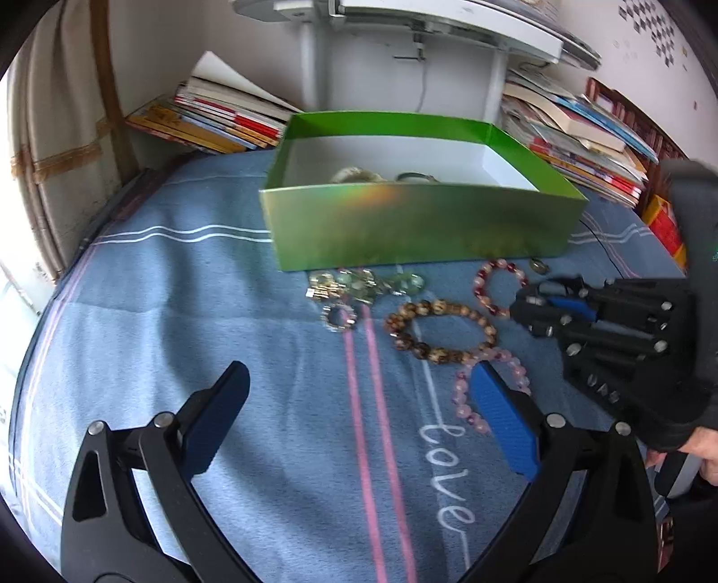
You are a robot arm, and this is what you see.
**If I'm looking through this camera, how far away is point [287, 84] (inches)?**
approx. 16.0in

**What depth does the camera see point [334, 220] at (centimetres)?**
approx. 17.5cm

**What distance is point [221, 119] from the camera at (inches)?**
approx. 12.6in

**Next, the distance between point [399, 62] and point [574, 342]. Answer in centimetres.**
approx. 54.0cm

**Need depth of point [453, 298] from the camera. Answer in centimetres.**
approx. 19.5cm

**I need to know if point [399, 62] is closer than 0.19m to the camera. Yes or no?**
no

